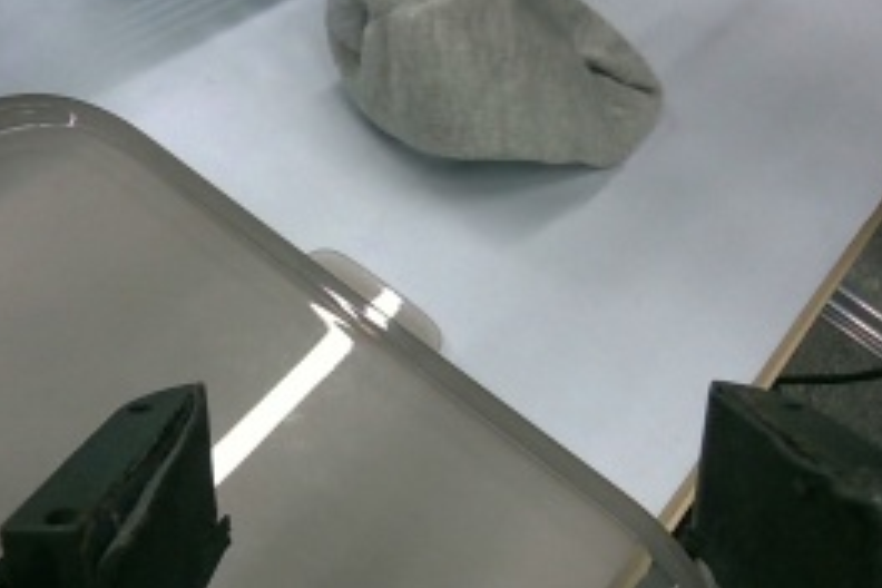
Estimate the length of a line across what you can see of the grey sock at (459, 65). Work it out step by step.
True size ~ 11.1 cm
Opposite edges: (336, 59), (653, 75)
Size in pixels = sqrt((653 - 336)**2 + (75 - 59)**2) = 317 px
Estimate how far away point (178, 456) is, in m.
0.081
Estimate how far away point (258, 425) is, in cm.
17.0
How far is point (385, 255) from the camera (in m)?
0.202
